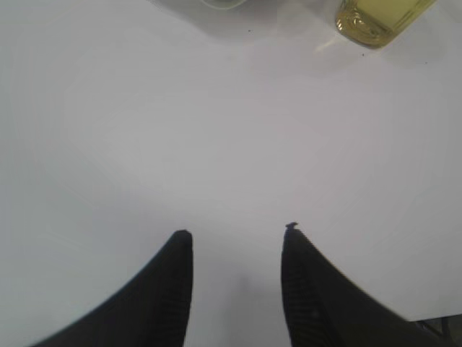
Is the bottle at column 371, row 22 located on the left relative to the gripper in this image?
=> Nope
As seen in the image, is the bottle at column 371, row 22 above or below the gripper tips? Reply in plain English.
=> The bottle at column 371, row 22 appears above the gripper tips in the image.
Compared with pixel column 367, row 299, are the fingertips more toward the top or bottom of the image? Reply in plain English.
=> The fingertips are closer to the top edge than pixel column 367, row 299.
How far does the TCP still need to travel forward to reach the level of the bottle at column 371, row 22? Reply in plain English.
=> 0.26 m along the approach axis.
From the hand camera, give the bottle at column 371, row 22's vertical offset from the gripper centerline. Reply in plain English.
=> It's 0.07 m up.
